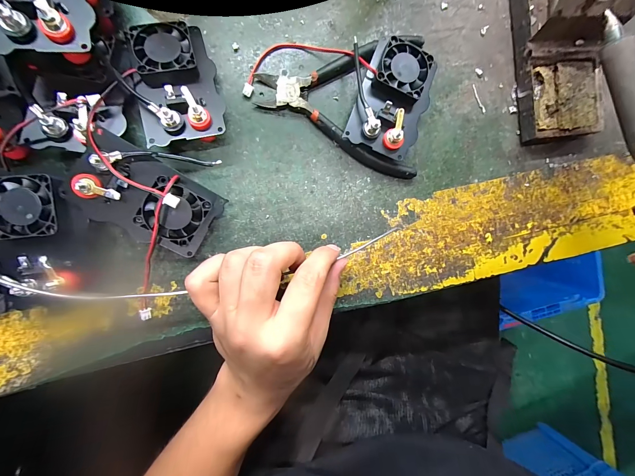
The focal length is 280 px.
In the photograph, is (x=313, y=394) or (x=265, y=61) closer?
(x=265, y=61)

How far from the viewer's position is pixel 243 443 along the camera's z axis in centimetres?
21.8

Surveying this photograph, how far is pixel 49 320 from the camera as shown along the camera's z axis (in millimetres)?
211

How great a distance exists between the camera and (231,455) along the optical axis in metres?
0.218

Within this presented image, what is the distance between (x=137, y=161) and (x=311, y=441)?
1.009 feet

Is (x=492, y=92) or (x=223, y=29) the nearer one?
(x=223, y=29)

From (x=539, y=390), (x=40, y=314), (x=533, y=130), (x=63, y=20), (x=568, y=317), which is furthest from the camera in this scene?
(x=539, y=390)

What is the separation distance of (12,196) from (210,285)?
14.1cm

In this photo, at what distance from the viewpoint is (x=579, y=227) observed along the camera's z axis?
279 mm

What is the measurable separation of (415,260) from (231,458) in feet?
0.736

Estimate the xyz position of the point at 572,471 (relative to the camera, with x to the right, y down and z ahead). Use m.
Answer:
(0.869, 0.798, 0.945)

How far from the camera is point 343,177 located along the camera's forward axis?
24.3 centimetres

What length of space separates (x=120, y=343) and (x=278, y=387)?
0.435ft

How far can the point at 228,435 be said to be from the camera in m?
0.213

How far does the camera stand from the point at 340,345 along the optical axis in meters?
0.309

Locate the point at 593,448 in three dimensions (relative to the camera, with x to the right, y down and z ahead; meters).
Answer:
(1.141, 0.872, 1.145)

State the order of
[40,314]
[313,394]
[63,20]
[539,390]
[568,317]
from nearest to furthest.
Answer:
[63,20], [40,314], [313,394], [568,317], [539,390]

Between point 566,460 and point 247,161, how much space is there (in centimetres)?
147.4

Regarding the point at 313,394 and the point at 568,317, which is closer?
the point at 313,394

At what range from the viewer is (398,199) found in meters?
0.252

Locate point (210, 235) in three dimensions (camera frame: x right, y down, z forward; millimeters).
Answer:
(-88, -2, 227)

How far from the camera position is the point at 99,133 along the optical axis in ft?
0.607

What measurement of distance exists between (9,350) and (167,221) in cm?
15.4
